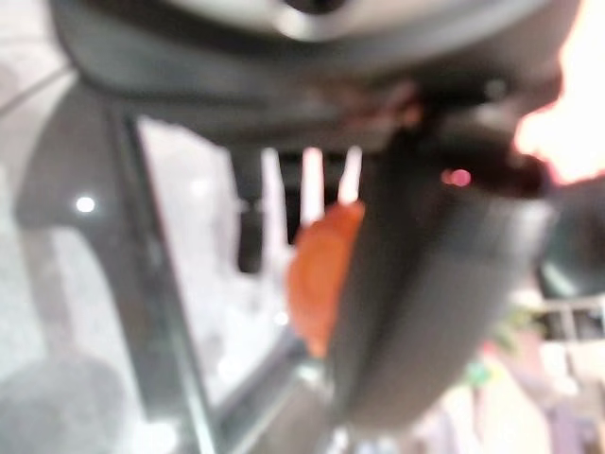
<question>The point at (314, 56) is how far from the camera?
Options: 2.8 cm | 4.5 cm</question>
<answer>4.5 cm</answer>
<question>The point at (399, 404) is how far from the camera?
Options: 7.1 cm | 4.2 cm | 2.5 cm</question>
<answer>7.1 cm</answer>
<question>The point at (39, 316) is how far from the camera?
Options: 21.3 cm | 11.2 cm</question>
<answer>21.3 cm</answer>
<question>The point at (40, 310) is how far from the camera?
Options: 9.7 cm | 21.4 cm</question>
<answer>21.4 cm</answer>
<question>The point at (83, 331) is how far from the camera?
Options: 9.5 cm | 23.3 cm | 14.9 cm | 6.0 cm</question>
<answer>23.3 cm</answer>
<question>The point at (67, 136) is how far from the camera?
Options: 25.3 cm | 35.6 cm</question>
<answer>25.3 cm</answer>
